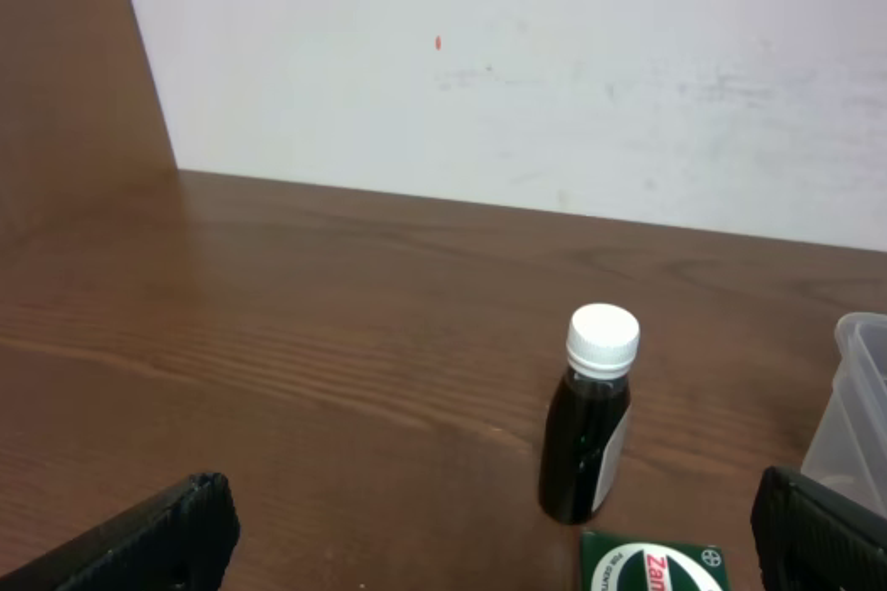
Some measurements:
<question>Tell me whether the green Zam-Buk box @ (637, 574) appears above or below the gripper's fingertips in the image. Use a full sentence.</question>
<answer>The green Zam-Buk box @ (637, 574) appears below the gripper's fingertips in the image.</answer>
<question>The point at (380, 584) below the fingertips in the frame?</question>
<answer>Yes.</answer>
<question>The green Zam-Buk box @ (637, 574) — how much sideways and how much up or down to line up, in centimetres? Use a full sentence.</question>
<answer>For a straight-on approach to the green Zam-Buk box, shift the end effector 6.5 cm right and 12.9 cm down.</answer>
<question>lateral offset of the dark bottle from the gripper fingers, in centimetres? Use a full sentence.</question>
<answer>Lining my fingers up with the dark bottle takes a sideways move of 4.7 cm right.</answer>
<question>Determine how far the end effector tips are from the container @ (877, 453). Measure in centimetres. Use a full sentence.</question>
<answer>The gap between the jaw tips and the container @ (877, 453) is about 19.3 cm.</answer>
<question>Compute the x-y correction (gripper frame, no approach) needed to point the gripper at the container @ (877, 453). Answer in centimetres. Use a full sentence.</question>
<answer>To center the container @ (877, 453) on the tool axis, the gripper moves 15.3 cm right and 7.2 cm down.</answer>
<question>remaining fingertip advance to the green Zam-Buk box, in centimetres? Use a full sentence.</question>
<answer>Measured along the approach axis, the fingertips are short of the green Zam-Buk box by 8.4 cm.</answer>
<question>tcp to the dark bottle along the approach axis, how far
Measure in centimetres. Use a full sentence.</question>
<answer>The axial distance from the jaws to the dark bottle is 12.8 cm.</answer>
